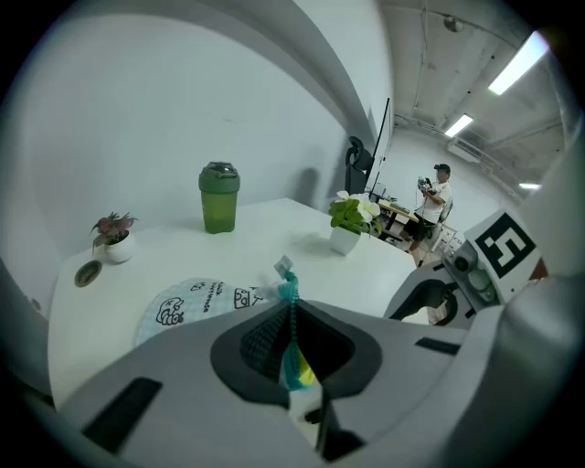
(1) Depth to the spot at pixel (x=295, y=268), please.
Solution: 0.259 m
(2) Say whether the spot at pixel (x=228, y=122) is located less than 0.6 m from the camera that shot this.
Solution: yep
